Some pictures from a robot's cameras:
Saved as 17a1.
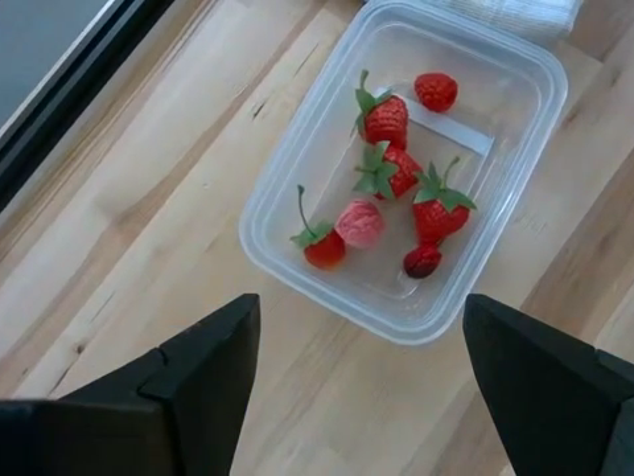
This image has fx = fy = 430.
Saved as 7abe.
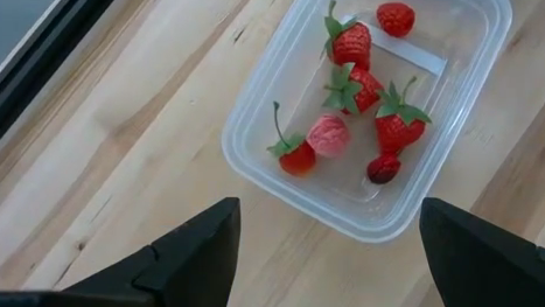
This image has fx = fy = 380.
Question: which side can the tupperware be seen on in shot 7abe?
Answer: right

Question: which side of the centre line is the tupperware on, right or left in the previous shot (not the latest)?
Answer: right

